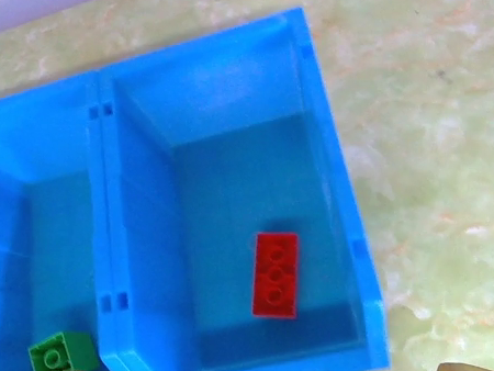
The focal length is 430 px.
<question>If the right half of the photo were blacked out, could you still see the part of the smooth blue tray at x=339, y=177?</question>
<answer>No</answer>
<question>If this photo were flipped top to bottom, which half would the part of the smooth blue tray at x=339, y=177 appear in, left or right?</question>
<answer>Right</answer>
